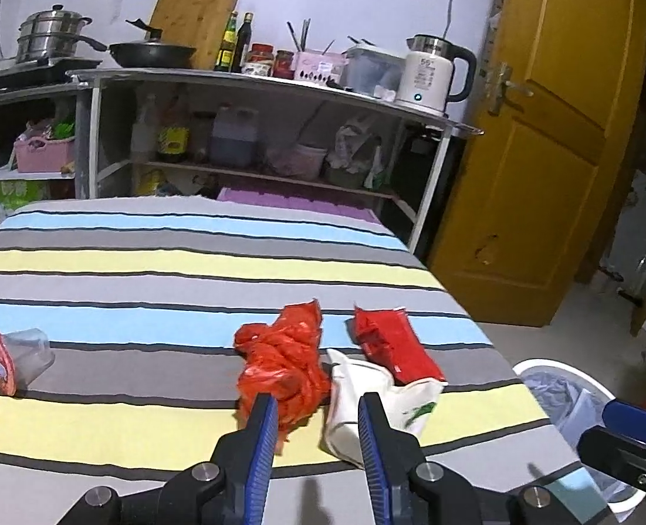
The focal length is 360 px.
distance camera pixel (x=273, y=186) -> ~126.5 centimeters
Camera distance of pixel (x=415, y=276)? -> ~43.8 centimeters
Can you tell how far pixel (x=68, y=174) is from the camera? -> ~83.1 centimeters
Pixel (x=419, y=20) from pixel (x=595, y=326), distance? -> ~195.3 centimeters
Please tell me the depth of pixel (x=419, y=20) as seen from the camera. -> ~117.2 centimeters
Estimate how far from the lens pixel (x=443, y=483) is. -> ~6.6 centimeters
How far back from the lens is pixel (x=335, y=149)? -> ~120.6 centimeters
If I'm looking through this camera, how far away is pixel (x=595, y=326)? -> ~174.6 centimeters
